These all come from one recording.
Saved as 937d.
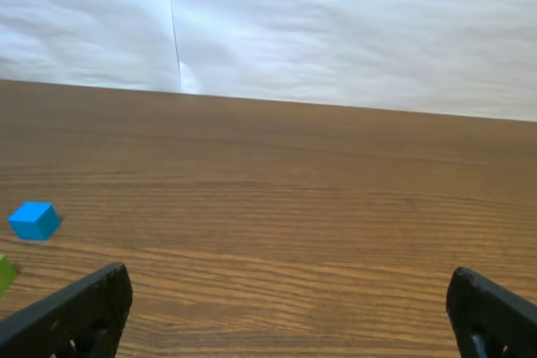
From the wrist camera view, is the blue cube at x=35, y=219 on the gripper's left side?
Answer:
Yes.
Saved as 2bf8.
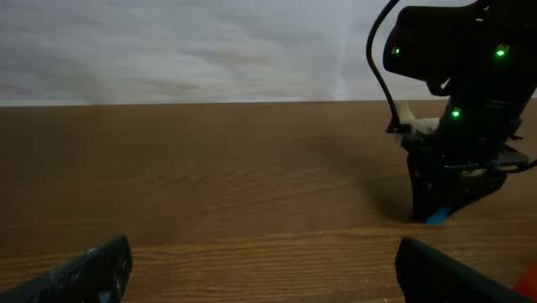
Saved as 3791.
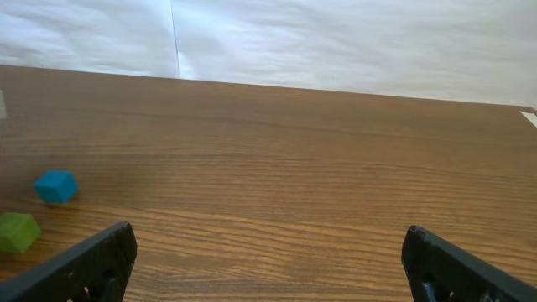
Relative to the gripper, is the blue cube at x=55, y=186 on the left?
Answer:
Yes.
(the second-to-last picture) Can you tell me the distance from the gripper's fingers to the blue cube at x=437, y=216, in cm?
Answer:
Straight-line range from the fingertips to the blue cube at x=437, y=216: 30 cm.
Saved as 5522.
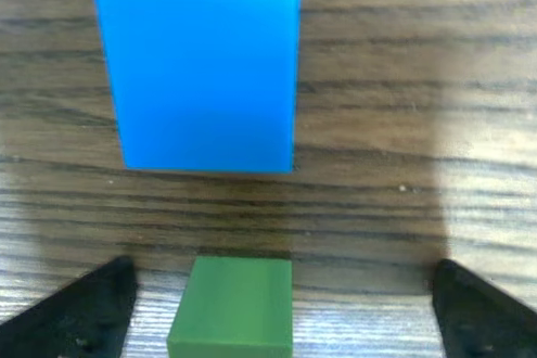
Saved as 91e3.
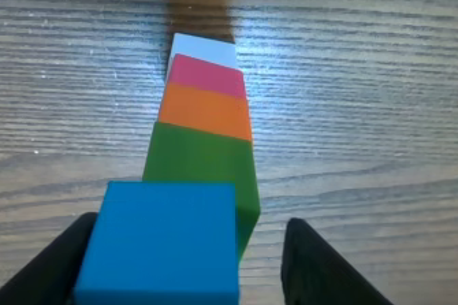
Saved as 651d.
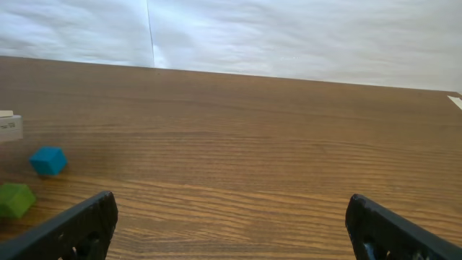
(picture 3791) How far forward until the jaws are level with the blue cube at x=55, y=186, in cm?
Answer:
The blue cube at x=55, y=186 lies ahead of the gripper tips, along the gripper axis, by 17 cm.
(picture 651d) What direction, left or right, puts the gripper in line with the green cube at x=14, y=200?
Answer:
Relative to the end effector, the green cube at x=14, y=200 falls on the left.
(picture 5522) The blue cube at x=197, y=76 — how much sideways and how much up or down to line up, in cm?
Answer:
You point straight at the blue cube at x=197, y=76 after moving 1 cm to the left and 6 cm up.
